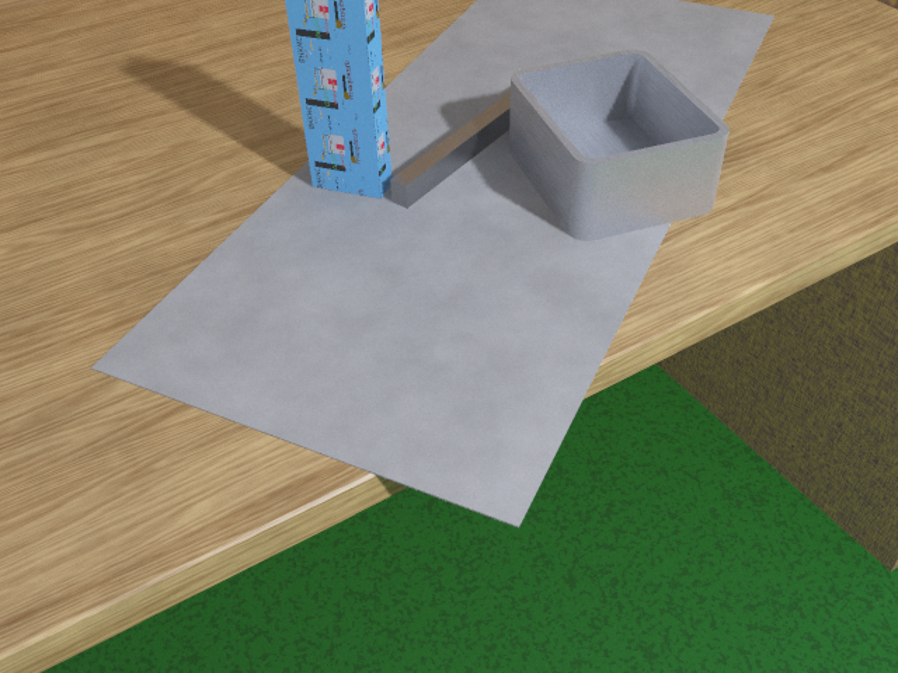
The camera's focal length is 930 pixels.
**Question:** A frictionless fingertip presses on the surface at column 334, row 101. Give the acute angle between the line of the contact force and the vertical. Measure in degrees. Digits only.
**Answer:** 90

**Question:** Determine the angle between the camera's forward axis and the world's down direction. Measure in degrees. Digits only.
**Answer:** 47

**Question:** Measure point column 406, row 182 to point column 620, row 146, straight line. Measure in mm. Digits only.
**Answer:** 187

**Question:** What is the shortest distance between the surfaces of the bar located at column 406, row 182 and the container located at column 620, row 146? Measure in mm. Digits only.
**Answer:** 16

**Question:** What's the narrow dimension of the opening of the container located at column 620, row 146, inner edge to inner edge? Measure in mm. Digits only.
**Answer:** 107

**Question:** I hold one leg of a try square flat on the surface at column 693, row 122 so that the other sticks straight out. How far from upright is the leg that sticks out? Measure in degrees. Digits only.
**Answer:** 90

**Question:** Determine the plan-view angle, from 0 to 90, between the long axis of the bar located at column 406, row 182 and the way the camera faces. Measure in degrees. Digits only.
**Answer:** 38

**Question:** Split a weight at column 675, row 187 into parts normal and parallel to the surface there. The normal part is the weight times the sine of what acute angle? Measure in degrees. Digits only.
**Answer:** 0

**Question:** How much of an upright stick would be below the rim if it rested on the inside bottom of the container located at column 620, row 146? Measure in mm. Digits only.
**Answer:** 60

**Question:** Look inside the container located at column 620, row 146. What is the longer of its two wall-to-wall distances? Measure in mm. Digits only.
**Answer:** 133

